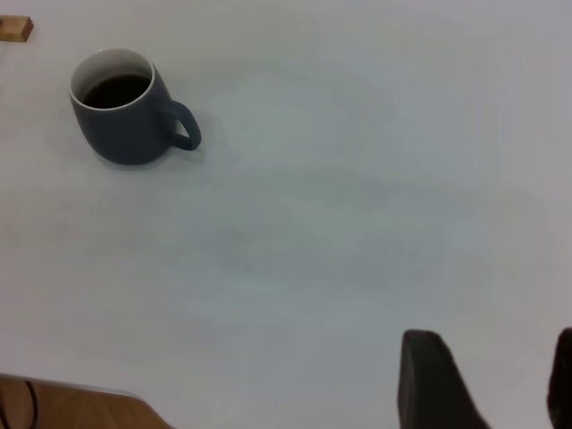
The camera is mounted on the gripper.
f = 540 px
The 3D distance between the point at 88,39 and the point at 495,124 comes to 49.7 centimeters.
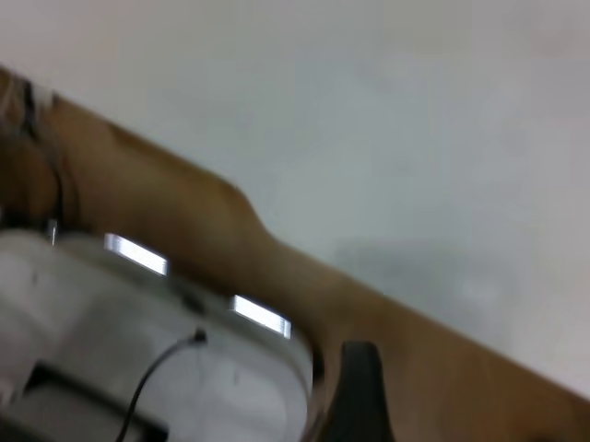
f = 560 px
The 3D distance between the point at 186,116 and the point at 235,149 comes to 5.1 centimeters.
